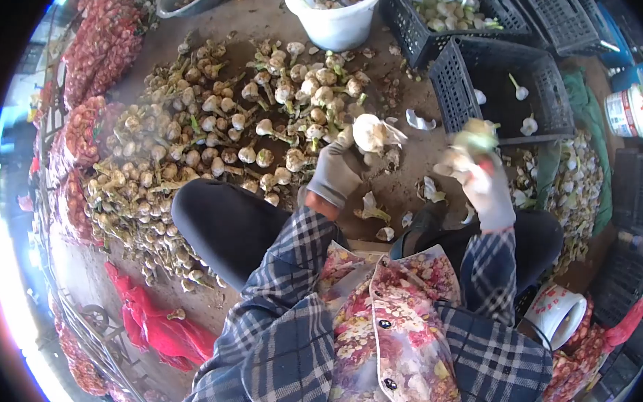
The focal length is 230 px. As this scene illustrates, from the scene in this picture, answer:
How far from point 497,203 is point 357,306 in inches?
10.10

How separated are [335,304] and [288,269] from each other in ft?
0.31

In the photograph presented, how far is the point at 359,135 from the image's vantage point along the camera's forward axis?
31.2 centimetres

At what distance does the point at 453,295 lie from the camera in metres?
0.35

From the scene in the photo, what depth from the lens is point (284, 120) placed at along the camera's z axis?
70.5cm

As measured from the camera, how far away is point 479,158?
0.25 meters

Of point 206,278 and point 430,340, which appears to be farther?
point 206,278

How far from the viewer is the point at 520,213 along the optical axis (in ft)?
1.04

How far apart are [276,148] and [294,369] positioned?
26.17 inches

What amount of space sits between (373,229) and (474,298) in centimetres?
43.7

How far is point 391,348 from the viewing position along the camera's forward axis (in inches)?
7.25

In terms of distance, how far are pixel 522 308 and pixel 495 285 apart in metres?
0.45

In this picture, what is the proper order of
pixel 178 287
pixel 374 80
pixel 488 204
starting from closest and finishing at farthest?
pixel 488 204, pixel 374 80, pixel 178 287

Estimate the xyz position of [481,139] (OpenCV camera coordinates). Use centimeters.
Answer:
(21.2, -8.4, 24.1)

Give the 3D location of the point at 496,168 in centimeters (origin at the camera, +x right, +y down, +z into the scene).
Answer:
(24.5, -4.7, 24.7)

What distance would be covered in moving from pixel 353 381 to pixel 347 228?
1.811ft

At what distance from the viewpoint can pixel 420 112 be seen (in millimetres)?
643

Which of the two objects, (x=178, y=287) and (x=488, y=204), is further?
(x=178, y=287)

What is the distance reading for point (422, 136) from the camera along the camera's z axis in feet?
2.11

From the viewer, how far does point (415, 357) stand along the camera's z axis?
17.9 centimetres

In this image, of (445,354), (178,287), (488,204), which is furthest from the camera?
(178,287)

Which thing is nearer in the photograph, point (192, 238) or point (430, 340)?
point (430, 340)

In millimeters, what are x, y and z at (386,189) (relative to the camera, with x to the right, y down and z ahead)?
(200, -35, 682)
